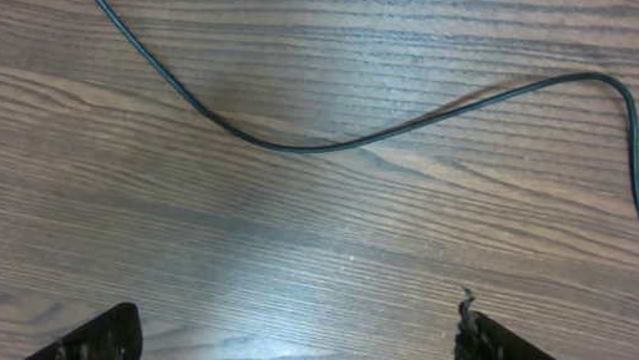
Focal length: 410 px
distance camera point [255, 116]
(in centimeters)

27 centimetres

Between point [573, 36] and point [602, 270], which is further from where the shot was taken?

point [602, 270]

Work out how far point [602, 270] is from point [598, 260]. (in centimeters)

1 centimetre

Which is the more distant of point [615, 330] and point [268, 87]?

point [615, 330]

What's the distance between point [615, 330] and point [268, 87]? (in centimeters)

33 centimetres

